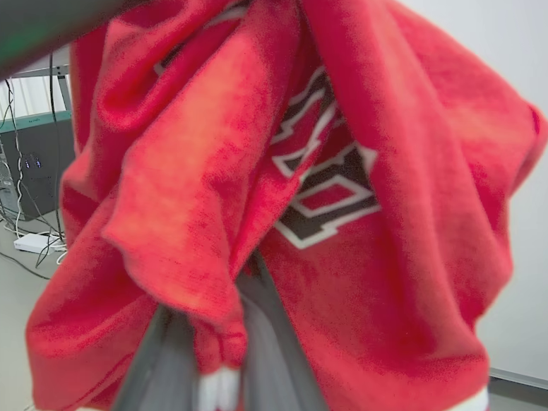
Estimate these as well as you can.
* **the surface at (15, 321) camera range:** 35.4 inches
* **farther one between the surface at (525, 407) and the surface at (534, 14):** the surface at (525, 407)
* **estimated 3D distance, the surface at (2, 391) to the surface at (491, 3):** 45.4 inches
